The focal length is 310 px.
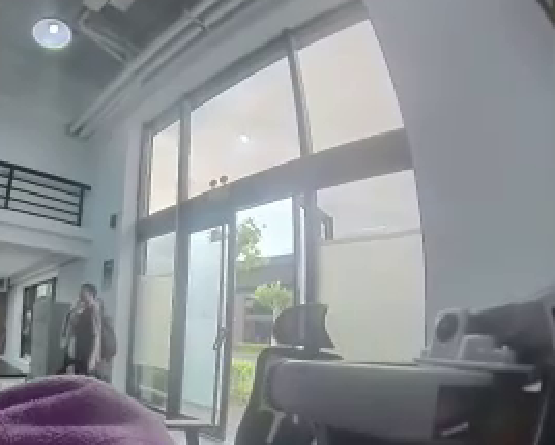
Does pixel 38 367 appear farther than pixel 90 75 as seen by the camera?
No

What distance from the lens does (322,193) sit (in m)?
2.960

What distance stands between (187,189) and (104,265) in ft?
5.053

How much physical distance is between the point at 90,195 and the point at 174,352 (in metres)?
2.924

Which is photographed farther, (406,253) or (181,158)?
(181,158)

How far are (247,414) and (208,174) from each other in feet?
9.390

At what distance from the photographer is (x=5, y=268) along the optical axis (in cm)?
392.6

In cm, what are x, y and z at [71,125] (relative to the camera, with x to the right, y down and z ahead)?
(-299.9, -174.2, 431.3)

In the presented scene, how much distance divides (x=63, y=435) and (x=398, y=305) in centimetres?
255.6

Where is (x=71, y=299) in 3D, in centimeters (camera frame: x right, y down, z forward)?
(-307.6, 104.6, 396.8)

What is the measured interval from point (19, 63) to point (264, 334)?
4956 millimetres

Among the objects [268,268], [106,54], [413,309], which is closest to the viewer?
[413,309]

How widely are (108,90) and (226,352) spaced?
382.3 centimetres

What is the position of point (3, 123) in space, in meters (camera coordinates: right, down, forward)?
(-3.539, -1.720, 3.369)

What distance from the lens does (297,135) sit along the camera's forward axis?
3.208 meters

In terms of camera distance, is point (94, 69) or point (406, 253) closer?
point (406, 253)

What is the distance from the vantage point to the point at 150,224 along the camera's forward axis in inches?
152.89

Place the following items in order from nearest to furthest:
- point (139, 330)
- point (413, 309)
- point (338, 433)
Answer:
point (338, 433) < point (413, 309) < point (139, 330)

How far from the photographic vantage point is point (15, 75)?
11.484 ft

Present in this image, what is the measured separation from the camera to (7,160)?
332.8 centimetres

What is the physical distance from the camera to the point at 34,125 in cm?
379.4

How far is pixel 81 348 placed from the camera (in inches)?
121.79

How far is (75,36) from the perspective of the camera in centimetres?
362.6
